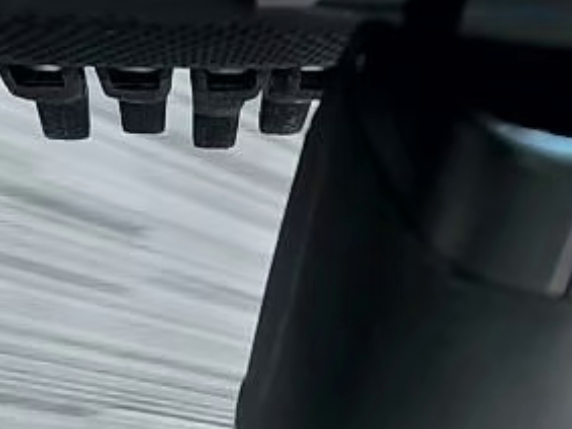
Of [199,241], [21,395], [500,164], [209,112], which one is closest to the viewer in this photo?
[500,164]

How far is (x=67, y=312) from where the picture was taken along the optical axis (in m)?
0.590

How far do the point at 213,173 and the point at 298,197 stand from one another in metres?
0.673

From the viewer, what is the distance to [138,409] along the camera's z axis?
0.624 meters

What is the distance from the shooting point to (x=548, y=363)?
48mm

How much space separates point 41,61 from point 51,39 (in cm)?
1.3

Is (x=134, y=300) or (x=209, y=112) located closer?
(x=209, y=112)

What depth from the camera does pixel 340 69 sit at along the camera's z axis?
0.176 ft

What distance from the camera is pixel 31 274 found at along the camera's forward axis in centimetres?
57.3

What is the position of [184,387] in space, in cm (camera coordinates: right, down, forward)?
(-11.4, 19.5, 66.2)

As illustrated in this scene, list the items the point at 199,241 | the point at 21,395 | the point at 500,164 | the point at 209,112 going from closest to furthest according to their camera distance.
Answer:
the point at 500,164 < the point at 209,112 < the point at 21,395 < the point at 199,241

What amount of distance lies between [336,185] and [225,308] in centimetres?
67.3

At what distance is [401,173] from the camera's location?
48mm

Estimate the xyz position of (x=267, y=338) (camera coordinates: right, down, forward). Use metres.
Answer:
(-0.002, 0.013, 0.061)

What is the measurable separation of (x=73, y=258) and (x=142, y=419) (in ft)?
0.624

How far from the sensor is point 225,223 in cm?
72.8

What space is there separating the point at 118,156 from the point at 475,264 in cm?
64.1

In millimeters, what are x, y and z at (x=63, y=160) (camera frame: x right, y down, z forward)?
(-235, -58, 612)

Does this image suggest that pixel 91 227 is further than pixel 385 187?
Yes

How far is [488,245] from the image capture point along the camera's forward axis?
1.80 inches

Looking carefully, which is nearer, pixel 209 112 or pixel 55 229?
pixel 209 112

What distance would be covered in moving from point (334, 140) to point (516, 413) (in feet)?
0.084

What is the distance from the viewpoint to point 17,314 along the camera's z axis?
1.830 feet
